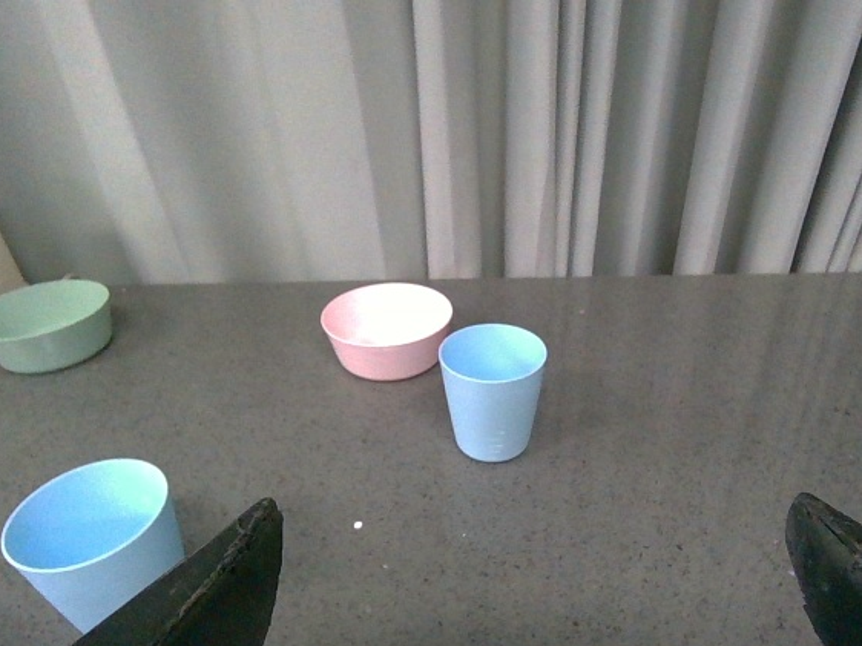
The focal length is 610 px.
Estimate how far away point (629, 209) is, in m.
0.706
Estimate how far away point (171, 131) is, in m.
0.636
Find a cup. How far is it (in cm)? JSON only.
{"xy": [493, 364], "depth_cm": 47.4}
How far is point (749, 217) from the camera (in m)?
0.716
